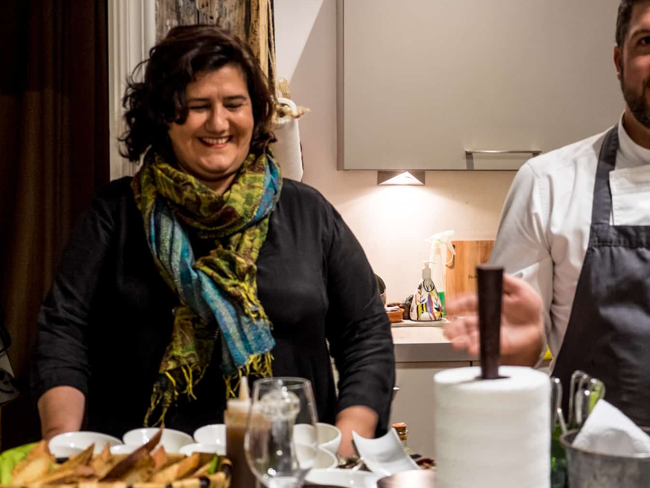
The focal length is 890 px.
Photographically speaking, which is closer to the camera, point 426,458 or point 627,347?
point 426,458

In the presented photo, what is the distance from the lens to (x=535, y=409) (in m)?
0.82

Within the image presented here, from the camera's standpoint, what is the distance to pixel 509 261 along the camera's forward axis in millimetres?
1734

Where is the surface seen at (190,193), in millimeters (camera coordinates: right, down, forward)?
(-247, -92, 1659)

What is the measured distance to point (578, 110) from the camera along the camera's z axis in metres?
2.96

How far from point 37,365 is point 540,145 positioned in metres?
1.92

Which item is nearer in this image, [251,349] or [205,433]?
[205,433]

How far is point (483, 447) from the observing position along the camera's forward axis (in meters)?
0.81

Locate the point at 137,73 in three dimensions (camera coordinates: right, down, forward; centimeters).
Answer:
(-41, -37, 197)

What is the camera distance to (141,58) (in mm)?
1998

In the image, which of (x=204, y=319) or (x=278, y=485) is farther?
(x=204, y=319)

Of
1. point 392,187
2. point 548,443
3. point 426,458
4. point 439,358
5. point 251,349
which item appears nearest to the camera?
point 548,443

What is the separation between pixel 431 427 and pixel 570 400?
1.82 metres

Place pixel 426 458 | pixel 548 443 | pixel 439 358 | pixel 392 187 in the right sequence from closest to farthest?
pixel 548 443 < pixel 426 458 < pixel 439 358 < pixel 392 187

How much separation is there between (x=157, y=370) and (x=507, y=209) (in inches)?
29.8

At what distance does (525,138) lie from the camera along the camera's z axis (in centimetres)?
296

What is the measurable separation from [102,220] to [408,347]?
50.0 inches

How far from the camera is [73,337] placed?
162cm

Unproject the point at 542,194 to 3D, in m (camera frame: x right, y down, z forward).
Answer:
(0.42, -0.10, 1.73)

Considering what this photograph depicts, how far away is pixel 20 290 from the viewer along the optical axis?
9.71 feet

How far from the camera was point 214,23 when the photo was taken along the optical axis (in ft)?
7.09

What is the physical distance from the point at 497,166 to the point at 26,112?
156cm

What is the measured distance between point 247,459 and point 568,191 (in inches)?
39.5
